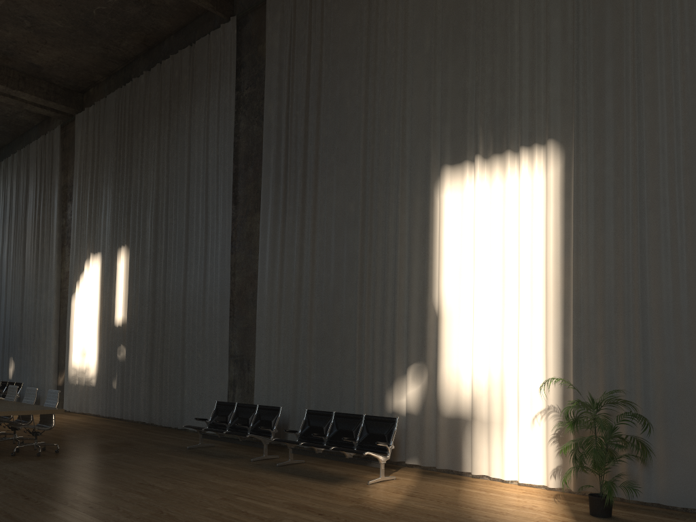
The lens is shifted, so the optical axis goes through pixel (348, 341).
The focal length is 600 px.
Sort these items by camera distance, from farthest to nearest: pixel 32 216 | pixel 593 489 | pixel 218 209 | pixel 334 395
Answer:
pixel 32 216, pixel 218 209, pixel 334 395, pixel 593 489

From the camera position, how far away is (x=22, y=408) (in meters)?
9.23

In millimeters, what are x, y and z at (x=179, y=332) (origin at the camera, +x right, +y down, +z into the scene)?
(-3754, -217, 13275)

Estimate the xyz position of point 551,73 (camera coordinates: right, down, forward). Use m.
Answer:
(2.59, -3.41, 7.60)

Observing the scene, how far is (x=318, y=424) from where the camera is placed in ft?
29.8

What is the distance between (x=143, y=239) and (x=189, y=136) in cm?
280

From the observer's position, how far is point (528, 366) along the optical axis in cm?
766

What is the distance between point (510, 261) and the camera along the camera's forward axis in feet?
25.9

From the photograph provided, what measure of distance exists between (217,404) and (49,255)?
10.9m

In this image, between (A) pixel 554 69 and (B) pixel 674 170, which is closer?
(B) pixel 674 170

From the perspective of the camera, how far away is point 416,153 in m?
9.00

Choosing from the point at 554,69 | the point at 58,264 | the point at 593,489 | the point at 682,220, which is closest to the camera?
the point at 682,220

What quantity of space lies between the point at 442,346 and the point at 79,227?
12893 millimetres

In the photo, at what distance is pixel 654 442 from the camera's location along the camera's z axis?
6.67m

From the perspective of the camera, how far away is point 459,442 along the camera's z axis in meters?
8.28

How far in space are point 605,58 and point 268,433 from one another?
7030mm

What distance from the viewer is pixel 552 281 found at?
24.5ft

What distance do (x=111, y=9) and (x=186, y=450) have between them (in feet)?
33.1

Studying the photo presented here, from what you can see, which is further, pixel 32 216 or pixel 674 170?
pixel 32 216

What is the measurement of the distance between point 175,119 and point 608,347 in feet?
36.2

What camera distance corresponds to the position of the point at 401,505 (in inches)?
259

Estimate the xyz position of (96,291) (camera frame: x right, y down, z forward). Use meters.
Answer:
(-6.80, -1.36, 16.13)

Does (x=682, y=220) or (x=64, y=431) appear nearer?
(x=682, y=220)
